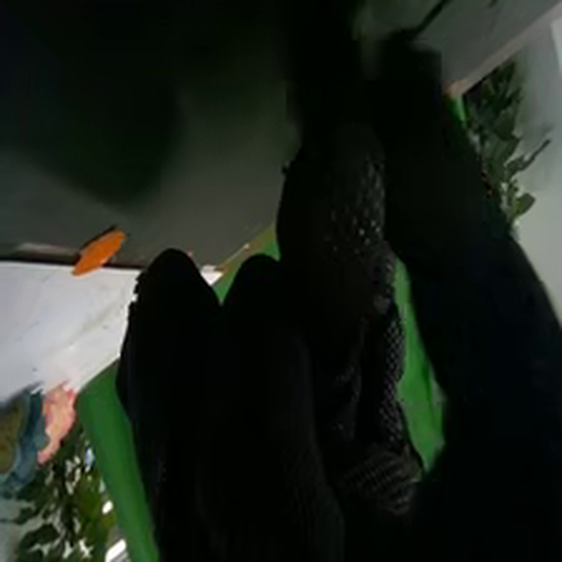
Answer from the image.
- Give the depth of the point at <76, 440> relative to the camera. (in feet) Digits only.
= 8.8
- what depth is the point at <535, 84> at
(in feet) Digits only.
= 7.5
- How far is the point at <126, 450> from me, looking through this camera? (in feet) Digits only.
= 4.4
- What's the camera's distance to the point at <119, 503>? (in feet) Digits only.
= 4.4
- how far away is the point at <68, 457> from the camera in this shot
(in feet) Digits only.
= 8.7
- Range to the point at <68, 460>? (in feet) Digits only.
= 8.7
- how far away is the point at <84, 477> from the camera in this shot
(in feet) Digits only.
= 8.8
